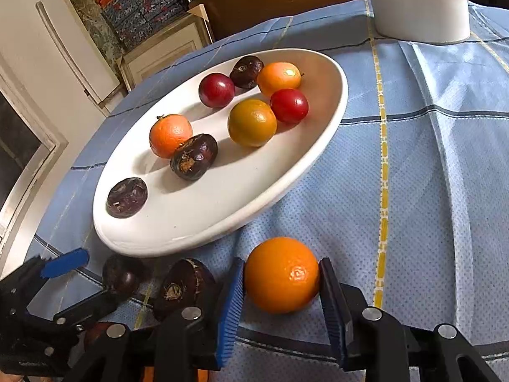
right or left: where does the small orange located at (282, 269) have to go to get to the blue checked cloth located at (477, 199)?
right
Is the small orange located at (282, 269) thinner than 1 centimeter across? Reply YES or NO.
NO
To get the small orange located at (282, 269) onto the blue checked cloth located at (477, 199), is the required image direction down or up?
up
does moving the blue checked cloth located at (477, 199) to the white oval plate located at (182, 214) mean bringing it closer to the camera or farther from the camera?
farther
Destination is the white oval plate located at (182, 214). Moving the small orange located at (282, 269) there: closer to the camera or farther from the camera?
farther
In image coordinates, is the white oval plate located at (182, 214) located right or left of the blue checked cloth located at (477, 199)?
left
